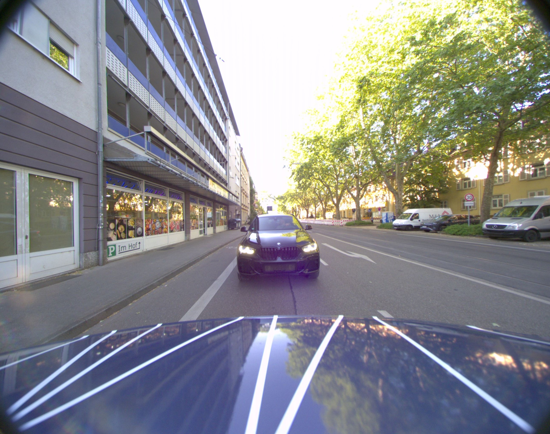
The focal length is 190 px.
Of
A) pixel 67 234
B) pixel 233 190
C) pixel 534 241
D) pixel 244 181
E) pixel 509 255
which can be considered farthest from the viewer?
pixel 244 181

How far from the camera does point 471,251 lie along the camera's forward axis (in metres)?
8.52

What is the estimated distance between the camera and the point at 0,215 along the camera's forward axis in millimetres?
3723

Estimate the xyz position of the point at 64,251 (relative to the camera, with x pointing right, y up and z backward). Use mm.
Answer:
(-5327, -813, -4864)

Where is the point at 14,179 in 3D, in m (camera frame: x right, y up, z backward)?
(-5.26, 0.80, -3.89)

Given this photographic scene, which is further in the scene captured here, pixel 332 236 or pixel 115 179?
pixel 332 236

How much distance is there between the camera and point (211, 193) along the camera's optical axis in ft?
40.5

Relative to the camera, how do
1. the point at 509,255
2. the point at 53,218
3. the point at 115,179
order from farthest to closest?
the point at 509,255, the point at 115,179, the point at 53,218

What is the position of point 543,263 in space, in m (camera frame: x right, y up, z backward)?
(8.66, -1.43, -6.27)

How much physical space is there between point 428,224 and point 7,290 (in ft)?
78.0

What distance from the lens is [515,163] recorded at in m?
21.8

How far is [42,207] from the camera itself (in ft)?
14.4

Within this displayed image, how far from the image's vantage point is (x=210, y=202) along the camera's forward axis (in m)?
17.1

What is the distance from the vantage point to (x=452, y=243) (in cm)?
1074

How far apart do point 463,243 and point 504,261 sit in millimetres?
5236

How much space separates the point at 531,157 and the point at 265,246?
107 feet

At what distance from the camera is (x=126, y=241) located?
692 cm

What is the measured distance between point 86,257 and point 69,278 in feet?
2.08

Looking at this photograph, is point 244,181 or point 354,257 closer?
point 354,257

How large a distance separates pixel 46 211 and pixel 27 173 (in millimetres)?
926

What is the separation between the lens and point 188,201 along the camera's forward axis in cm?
1223

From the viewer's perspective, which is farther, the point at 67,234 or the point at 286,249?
the point at 67,234

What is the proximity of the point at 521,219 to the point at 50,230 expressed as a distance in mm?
20517
